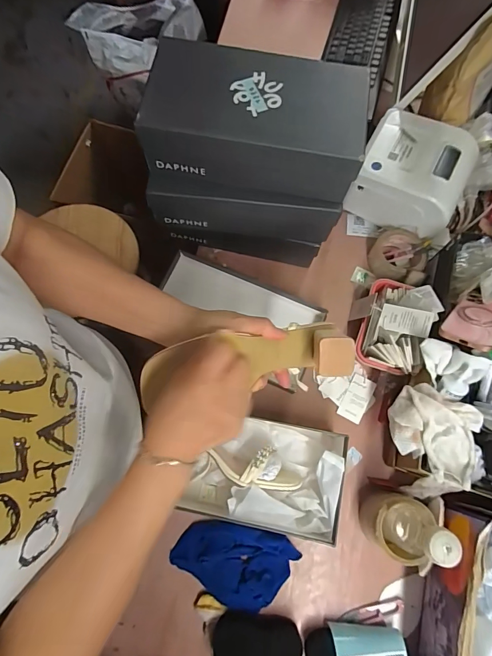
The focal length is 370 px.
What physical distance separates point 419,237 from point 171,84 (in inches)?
19.88

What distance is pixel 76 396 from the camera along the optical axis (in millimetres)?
325

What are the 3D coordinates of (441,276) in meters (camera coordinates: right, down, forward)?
(0.356, -0.094, 0.665)

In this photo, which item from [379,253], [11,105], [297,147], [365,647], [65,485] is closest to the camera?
[65,485]

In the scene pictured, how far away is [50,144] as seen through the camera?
1.73m

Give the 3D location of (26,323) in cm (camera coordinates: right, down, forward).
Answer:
(-16.3, -0.3, 27.1)

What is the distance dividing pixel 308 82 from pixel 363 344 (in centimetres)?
39.8

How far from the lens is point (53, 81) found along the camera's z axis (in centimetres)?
166.3

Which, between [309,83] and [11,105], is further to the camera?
[11,105]

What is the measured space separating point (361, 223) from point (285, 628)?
71.0cm

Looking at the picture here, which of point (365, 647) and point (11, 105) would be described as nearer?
point (365, 647)

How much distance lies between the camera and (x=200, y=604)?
549mm

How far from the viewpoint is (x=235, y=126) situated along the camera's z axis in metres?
0.48

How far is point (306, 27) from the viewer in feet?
3.24

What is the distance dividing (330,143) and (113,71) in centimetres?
107.5

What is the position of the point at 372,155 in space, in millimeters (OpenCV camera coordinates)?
(224, -306, 650)

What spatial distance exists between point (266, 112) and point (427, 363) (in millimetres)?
422

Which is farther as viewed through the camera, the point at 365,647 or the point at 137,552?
the point at 365,647

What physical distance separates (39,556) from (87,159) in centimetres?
125.9

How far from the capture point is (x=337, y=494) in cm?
52.5

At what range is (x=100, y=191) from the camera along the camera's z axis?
131.5 centimetres

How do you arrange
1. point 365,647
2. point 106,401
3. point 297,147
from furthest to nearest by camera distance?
point 365,647, point 297,147, point 106,401

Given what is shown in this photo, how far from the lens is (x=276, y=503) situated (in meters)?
0.54
